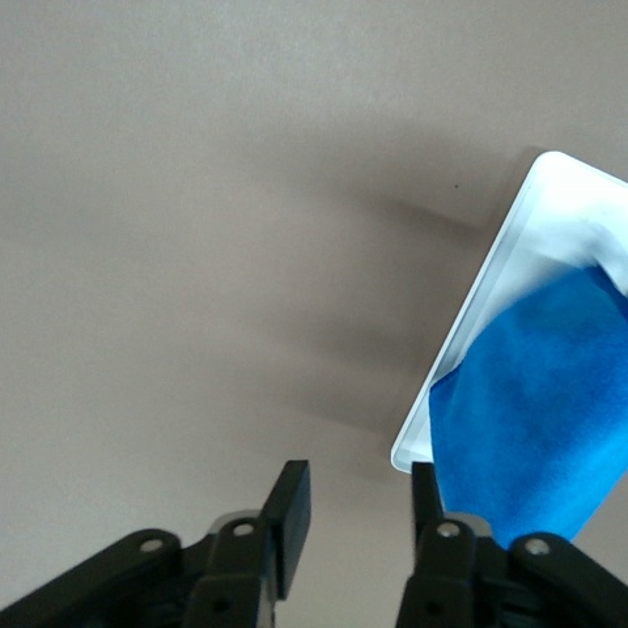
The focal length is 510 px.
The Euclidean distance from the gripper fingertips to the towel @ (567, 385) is 0.117 m.
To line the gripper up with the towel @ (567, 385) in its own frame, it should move 0.091 m to the right and 0.026 m up.
